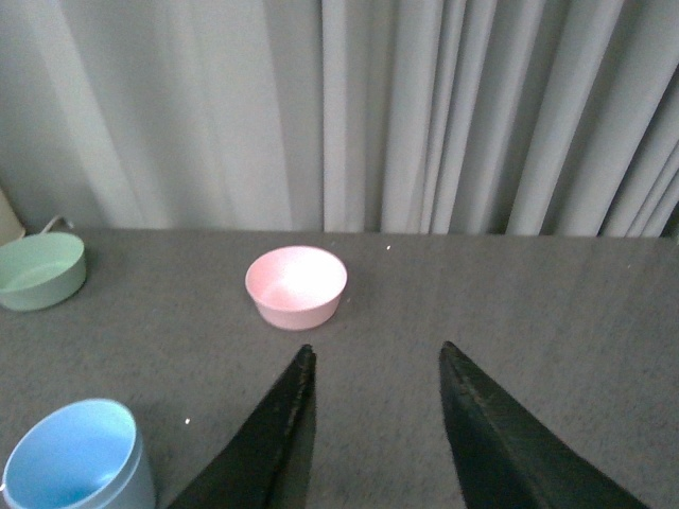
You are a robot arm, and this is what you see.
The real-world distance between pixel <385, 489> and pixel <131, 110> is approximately 21.7 in.
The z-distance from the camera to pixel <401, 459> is 14.5 in.
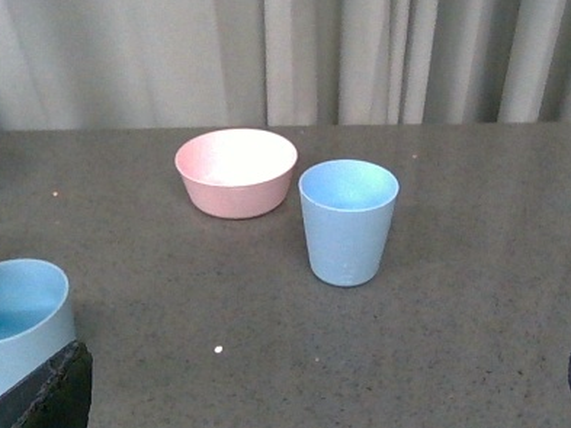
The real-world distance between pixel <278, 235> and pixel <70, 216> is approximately 8.2 in.
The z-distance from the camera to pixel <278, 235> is 21.2 in.
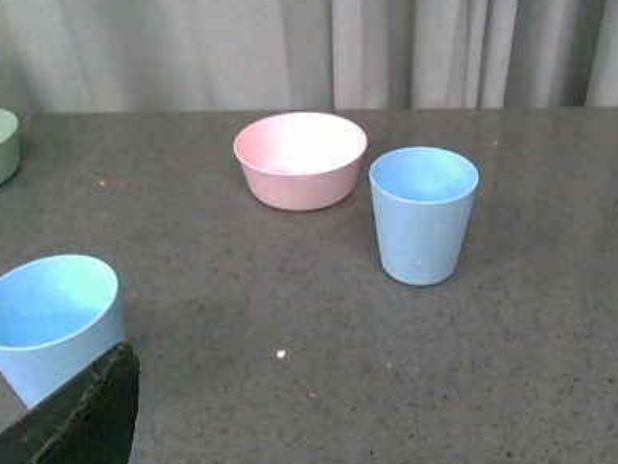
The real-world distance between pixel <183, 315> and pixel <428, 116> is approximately 15.6 in.
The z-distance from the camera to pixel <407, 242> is 17.4 in.
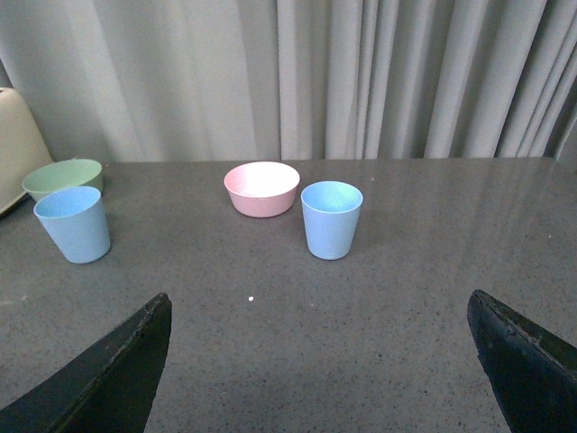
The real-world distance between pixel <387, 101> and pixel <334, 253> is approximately 14.5 in.
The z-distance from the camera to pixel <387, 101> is 26.8 in.
